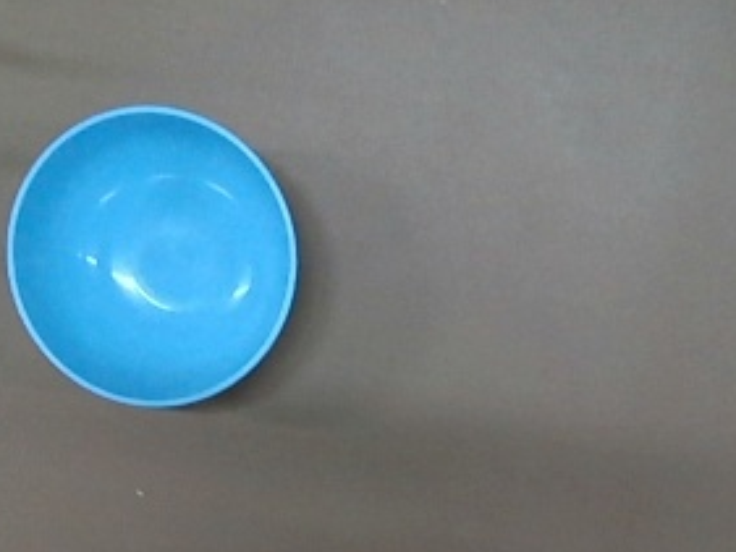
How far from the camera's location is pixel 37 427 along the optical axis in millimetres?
524

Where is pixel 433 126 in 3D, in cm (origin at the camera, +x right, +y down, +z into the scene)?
(3.1, -7.0, 50.1)

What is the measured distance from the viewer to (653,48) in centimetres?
49.0

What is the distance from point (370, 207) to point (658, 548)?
22.1cm

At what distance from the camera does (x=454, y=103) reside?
0.499 m

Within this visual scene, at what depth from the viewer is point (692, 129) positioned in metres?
0.489

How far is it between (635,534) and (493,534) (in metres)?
0.070

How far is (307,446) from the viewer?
51.0cm

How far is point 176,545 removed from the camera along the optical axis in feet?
1.700

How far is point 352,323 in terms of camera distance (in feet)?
1.662

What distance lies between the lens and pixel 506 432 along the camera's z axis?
1.642 feet

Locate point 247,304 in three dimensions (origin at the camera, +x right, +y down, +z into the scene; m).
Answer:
(-0.058, 0.015, 0.493)

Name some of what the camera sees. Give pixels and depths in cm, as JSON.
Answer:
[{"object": "blue bowl", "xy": [153, 252], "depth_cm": 50.1}]

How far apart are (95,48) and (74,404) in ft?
0.585

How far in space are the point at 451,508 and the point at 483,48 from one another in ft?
0.734
